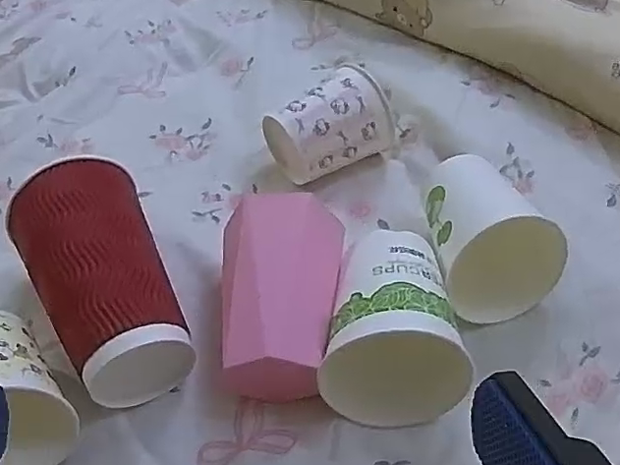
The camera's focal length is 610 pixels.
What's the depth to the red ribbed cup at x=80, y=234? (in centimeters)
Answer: 32cm
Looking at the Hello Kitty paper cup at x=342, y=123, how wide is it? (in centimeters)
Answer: 6cm
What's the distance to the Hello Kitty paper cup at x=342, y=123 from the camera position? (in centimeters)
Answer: 39cm
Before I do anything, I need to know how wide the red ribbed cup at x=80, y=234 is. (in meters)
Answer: 0.07m
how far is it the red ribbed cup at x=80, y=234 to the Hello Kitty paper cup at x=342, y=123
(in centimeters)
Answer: 18cm
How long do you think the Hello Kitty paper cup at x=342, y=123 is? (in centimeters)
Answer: 9cm
